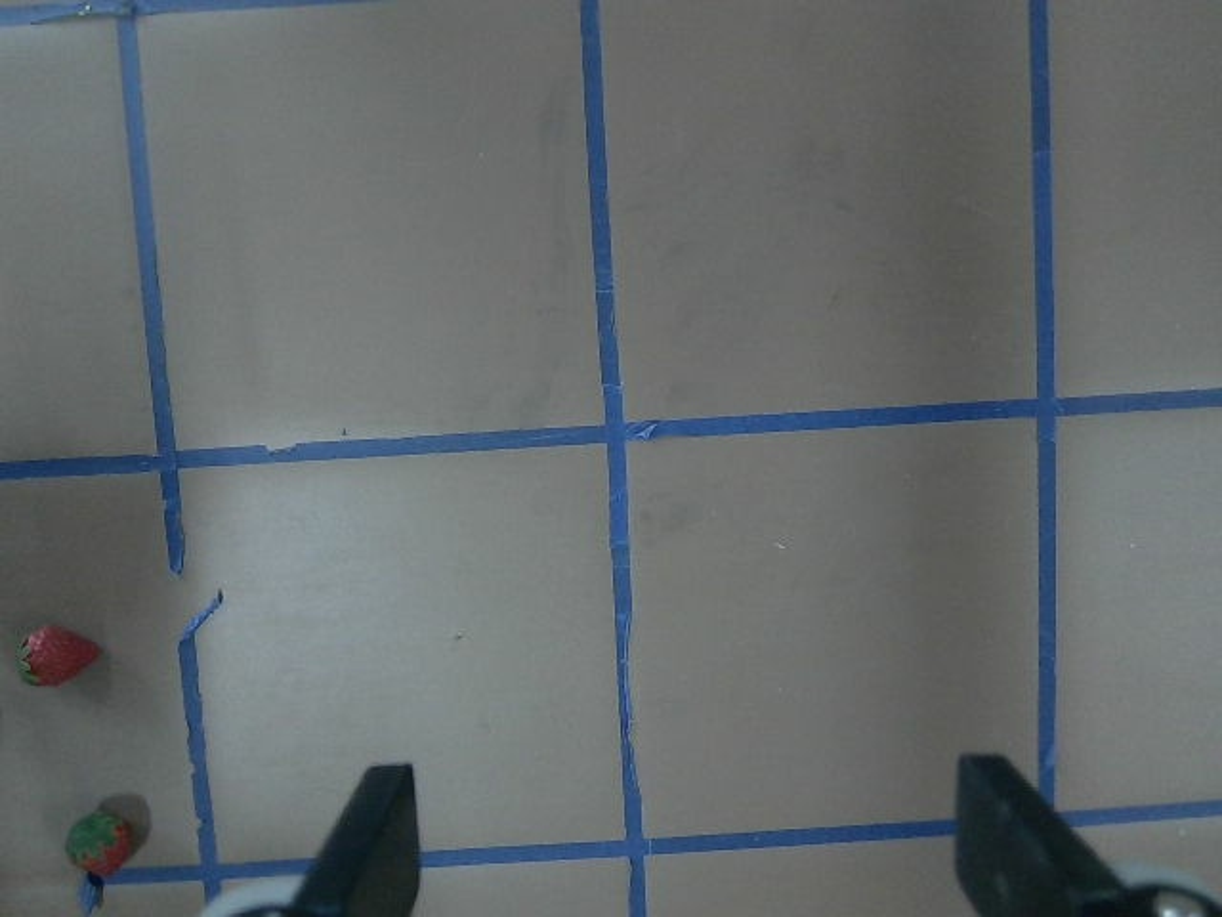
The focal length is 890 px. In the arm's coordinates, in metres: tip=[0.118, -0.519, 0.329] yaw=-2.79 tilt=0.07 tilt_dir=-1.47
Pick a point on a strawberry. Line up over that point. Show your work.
Strawberry: at (52, 654)
Spot straight below the gripper: (632, 545)
Offset right in the image ≈ -0.308 m
Offset up in the image ≈ -0.048 m
Image right, in the arm's axes = (cos(yaw), sin(yaw)) = (cos(-2.79), sin(-2.79)) = (-0.939, -0.344)
Image up, in the arm's axes = (-sin(yaw), cos(yaw)) = (0.344, -0.939)
Move = offset right × image right + offset up × image up = -0.308 × (-0.939, -0.344) + (-0.048) × (0.344, -0.939) = (0.273, 0.151) m
Goal = tip + move = (0.118, -0.519) + (0.273, 0.151) = (0.391, -0.368) m
Length of the move = √(0.273² + 0.151²) = 0.312 m
Lined up to begin with (within 0.02 m)? 0.312 ≥ 0.02, so no
